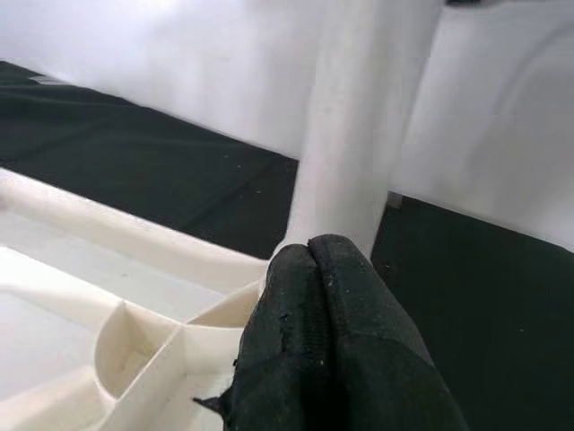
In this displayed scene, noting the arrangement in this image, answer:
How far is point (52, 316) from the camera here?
18.2 cm

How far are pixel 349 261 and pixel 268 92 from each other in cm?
38.7

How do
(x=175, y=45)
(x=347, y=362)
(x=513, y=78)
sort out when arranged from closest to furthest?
(x=347, y=362) → (x=513, y=78) → (x=175, y=45)

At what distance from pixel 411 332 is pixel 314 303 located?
18mm

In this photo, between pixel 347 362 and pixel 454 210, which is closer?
pixel 347 362

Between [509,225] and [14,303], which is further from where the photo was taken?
[509,225]

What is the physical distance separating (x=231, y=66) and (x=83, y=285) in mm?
335

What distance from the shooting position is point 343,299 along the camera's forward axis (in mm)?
67

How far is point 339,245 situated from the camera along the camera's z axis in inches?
3.29

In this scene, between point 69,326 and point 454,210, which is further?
point 454,210

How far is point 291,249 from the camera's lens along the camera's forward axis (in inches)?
3.46

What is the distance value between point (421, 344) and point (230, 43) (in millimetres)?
431

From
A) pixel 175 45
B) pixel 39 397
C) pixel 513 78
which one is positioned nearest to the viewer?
pixel 39 397

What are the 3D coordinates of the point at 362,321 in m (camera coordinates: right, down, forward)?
(0.012, 0.017, 0.062)

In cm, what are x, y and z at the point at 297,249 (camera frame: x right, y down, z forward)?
(0.2, 0.8, 8.8)

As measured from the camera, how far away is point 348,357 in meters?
0.058

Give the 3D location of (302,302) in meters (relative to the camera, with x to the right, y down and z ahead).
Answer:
(0.002, 0.016, 0.067)

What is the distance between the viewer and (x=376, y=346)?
58 mm

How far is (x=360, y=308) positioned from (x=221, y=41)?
0.433 meters

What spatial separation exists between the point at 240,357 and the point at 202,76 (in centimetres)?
45.3

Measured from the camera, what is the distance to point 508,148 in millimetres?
346

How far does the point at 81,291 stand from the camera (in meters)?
0.176

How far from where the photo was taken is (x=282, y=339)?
6.1cm
